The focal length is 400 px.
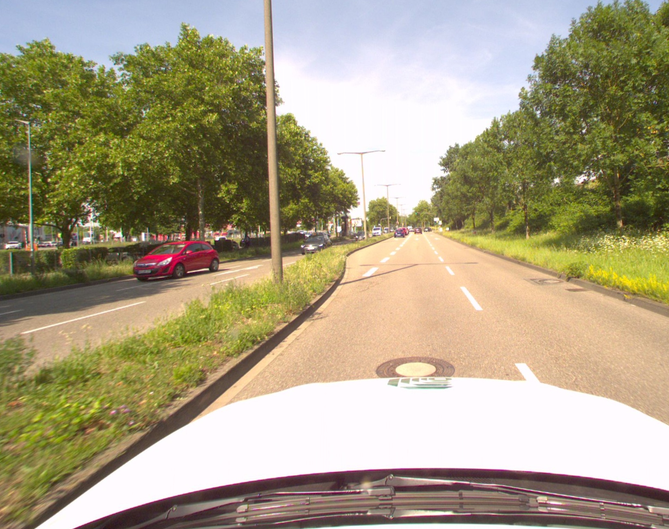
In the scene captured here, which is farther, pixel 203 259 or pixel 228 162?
pixel 228 162

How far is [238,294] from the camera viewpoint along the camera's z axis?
7.11m

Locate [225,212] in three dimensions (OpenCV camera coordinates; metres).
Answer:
(-11.02, -5.57, 44.74)

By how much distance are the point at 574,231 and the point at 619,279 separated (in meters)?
15.0

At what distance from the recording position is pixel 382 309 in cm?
758

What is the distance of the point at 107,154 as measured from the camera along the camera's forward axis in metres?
24.9

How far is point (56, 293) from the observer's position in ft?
51.5

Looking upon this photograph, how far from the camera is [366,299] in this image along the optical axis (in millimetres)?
8806

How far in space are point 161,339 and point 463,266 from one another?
40.7 feet

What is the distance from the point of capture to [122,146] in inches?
983

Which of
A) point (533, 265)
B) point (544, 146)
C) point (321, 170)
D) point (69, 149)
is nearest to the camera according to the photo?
point (533, 265)

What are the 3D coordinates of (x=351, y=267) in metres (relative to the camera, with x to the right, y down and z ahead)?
(0.85, 0.10, 17.07)

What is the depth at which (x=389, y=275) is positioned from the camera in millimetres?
13207

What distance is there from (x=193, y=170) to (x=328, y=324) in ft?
84.1

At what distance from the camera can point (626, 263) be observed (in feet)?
28.3

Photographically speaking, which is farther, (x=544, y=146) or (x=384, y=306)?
(x=544, y=146)

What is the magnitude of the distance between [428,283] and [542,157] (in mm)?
9937

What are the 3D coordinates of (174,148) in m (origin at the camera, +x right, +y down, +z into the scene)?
(-9.44, -7.14, 26.18)

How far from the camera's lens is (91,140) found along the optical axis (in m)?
25.4

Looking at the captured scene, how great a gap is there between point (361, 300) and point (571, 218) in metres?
24.0

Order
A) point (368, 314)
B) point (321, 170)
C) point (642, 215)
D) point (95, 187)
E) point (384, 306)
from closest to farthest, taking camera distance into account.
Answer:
point (368, 314) → point (384, 306) → point (642, 215) → point (95, 187) → point (321, 170)

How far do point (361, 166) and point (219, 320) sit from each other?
127ft

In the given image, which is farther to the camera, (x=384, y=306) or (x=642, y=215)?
(x=642, y=215)
